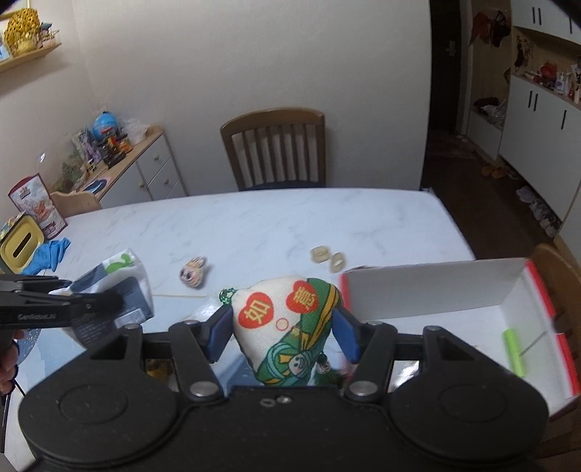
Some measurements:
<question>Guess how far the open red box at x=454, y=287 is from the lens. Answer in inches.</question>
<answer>Approx. 12.2 inches.</answer>
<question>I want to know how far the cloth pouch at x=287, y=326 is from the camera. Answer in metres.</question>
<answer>Approx. 0.125 metres.</answer>
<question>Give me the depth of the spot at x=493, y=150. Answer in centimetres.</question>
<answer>Approx. 191.8 centimetres.</answer>
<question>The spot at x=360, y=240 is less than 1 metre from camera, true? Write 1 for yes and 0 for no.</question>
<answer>1</answer>
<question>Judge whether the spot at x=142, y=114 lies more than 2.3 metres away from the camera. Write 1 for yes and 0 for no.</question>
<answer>0</answer>
